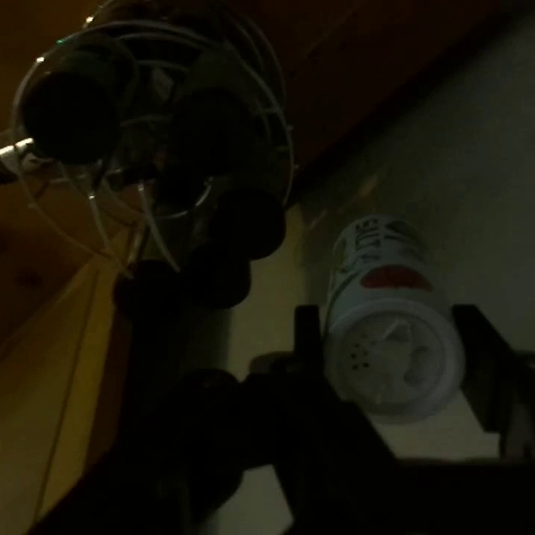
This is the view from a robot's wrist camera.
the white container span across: 1.4 in.
